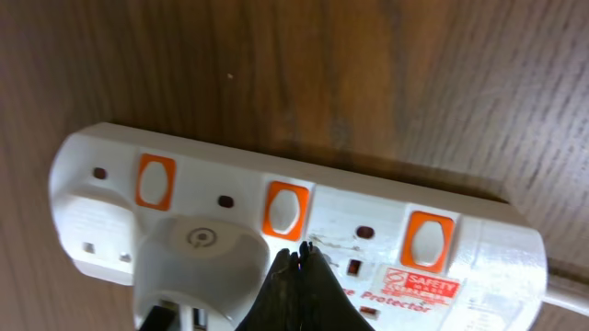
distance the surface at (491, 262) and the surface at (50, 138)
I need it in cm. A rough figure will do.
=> 21
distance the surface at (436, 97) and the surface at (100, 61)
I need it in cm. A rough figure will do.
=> 14
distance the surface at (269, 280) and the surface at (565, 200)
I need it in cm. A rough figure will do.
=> 12
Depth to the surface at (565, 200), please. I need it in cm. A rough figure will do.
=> 12
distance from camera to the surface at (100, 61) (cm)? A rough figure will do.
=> 13
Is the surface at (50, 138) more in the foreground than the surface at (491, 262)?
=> No.
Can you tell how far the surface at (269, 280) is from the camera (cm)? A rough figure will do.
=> 7
